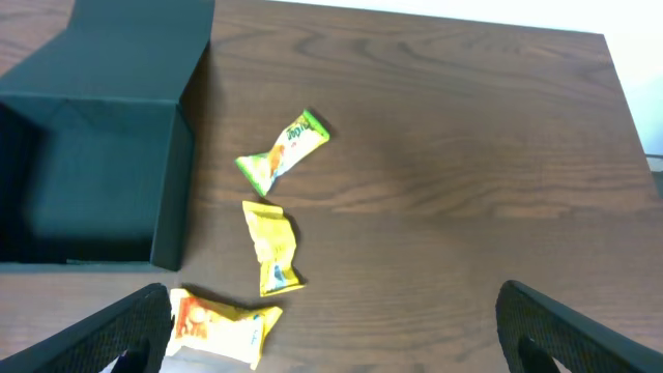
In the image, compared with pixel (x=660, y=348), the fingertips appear higher.
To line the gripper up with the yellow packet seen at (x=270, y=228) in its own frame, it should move 0.069 meters left and 0.137 meters down.
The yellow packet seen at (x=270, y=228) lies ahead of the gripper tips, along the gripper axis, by 0.262 meters.
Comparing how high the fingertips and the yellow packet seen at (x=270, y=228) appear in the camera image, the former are lower.
